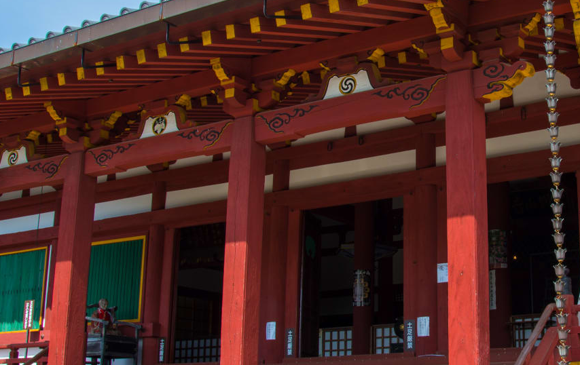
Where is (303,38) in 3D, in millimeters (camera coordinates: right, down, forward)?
(147, -1384, 8553)

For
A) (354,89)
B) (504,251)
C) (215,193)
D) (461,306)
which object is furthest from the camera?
(215,193)

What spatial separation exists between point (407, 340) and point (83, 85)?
478 centimetres

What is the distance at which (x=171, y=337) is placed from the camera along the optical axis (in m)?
13.8

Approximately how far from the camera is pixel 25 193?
1582cm

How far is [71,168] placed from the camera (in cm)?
1066

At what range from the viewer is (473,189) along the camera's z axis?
7.02 meters

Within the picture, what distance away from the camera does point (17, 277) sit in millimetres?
15746

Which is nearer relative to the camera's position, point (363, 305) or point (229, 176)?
point (229, 176)

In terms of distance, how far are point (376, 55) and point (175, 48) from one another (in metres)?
2.00

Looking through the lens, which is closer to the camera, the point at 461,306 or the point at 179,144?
the point at 461,306

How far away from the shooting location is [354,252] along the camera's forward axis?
1322 centimetres

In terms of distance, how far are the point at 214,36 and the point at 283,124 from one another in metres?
1.05

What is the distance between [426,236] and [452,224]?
377cm

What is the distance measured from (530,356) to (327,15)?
3.69 metres

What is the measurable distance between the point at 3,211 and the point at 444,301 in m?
8.92

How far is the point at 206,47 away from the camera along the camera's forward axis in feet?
29.0

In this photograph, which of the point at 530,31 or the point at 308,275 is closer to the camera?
the point at 530,31

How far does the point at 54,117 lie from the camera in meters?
10.6

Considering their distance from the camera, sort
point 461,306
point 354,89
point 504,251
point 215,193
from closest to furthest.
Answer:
point 461,306, point 354,89, point 504,251, point 215,193

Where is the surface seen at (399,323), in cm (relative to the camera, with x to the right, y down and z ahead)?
(171, 222, 1376)

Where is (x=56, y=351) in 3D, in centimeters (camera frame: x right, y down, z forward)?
(-246, 182, 1010)

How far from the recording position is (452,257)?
7047 mm
